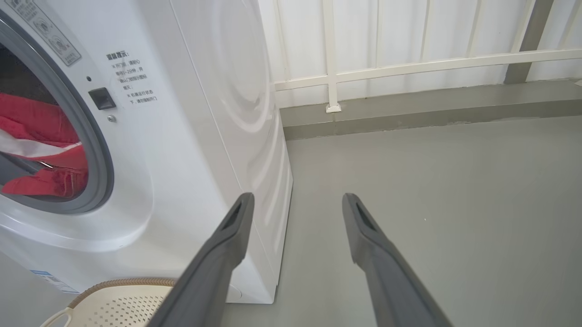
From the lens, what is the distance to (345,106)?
1165 mm

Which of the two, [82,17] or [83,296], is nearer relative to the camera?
[82,17]

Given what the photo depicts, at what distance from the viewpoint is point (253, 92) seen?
43.7 centimetres

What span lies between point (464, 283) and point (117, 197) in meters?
0.68

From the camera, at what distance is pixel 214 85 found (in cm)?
28.4

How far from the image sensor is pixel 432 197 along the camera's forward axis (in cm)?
66.8

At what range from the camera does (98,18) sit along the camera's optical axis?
0.575 ft

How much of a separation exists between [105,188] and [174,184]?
0.443 feet

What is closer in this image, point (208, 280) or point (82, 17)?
point (208, 280)

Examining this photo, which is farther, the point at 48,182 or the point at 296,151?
the point at 296,151

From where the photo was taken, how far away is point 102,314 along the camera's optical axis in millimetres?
456

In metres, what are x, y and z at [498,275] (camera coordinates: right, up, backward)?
(0.449, -0.202, -0.460)

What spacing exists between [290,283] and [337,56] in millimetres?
1011

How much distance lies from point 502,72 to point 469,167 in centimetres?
76.0

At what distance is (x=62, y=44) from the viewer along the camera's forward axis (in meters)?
0.21

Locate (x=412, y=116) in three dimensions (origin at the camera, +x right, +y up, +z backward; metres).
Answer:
(0.548, 0.293, -0.985)

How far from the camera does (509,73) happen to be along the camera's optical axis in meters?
1.08

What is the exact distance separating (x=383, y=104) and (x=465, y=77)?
450mm

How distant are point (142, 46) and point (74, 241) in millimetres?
435

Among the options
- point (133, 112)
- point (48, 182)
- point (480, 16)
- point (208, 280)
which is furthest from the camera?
point (480, 16)

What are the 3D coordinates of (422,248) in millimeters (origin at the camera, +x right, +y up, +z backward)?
(328, -163, -545)

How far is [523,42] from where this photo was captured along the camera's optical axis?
0.89 metres

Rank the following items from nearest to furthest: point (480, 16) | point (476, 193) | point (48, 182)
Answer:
point (48, 182) → point (476, 193) → point (480, 16)
